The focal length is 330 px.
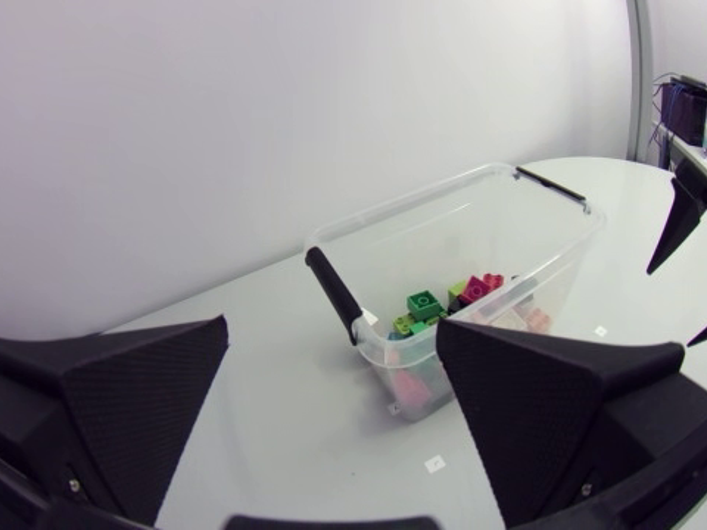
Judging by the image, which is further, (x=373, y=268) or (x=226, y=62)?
(x=226, y=62)

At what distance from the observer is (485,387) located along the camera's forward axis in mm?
77

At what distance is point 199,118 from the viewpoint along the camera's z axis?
454 mm

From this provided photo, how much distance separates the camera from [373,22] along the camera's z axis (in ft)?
1.568

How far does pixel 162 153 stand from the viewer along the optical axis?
0.455m

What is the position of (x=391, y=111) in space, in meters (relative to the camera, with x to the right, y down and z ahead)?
(0.075, -0.292, 0.587)

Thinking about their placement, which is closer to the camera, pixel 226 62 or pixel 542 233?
pixel 542 233

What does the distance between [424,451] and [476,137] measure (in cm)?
66.0

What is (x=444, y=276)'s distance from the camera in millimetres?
437

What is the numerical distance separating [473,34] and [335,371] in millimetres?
704

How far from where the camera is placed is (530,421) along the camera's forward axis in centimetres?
5.9

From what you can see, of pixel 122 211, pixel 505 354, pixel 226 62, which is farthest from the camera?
pixel 122 211

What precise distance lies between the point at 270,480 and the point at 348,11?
0.690m

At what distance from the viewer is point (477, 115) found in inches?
26.44

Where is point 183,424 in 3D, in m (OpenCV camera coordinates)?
(-0.042, 0.042, 0.070)

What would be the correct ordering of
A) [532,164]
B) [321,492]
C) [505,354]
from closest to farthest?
[505,354] → [321,492] → [532,164]

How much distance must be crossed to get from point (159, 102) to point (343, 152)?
33.9 cm

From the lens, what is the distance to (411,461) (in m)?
0.301

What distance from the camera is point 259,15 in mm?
400

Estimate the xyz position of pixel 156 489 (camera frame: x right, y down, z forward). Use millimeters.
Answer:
(-44, 54, 55)

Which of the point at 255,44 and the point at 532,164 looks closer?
the point at 255,44

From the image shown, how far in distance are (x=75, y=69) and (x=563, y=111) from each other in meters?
1.174

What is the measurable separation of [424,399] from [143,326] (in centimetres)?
53.7
